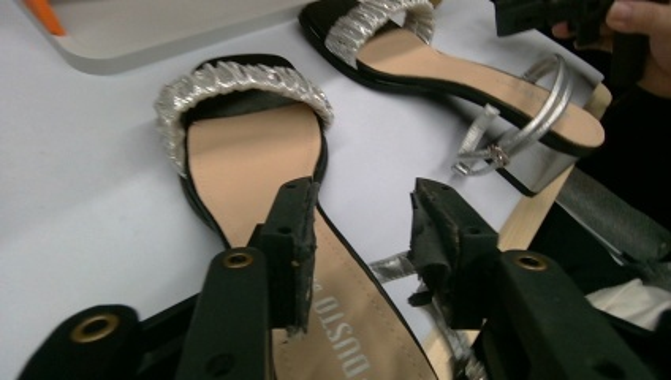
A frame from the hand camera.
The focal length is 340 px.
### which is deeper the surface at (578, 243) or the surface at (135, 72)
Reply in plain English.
The surface at (578, 243) sits farther back.

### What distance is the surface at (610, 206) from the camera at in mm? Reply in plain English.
Maybe 1150 mm.

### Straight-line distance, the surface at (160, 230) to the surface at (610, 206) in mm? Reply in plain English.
About 1417 mm, straight-line.

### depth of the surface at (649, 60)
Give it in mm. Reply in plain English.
Somewhere near 306 mm.

